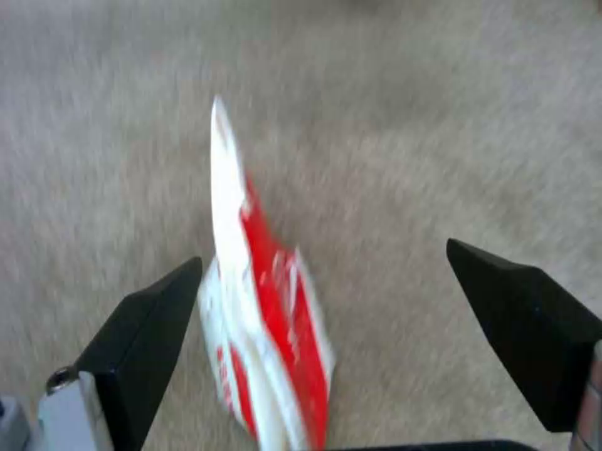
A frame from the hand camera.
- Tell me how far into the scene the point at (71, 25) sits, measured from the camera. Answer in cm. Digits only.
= 32
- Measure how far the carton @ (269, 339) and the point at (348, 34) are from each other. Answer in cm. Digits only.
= 30
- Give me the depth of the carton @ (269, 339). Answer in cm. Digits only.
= 14
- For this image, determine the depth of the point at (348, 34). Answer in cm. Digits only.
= 35
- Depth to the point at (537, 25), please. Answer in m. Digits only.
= 0.40
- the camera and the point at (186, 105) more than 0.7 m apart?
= no
